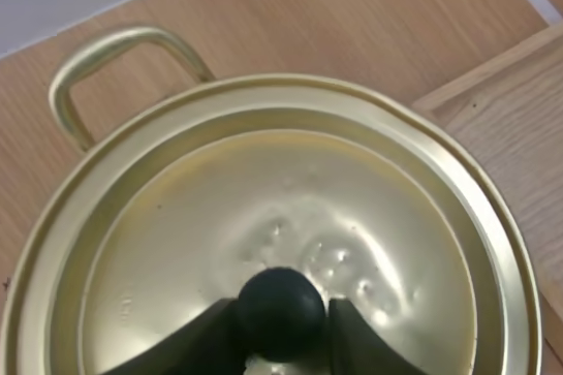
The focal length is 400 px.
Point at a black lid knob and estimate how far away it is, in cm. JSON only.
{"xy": [281, 314], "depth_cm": 11.3}
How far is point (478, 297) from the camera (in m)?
0.136
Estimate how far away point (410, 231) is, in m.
0.139
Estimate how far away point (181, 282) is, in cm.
13.2
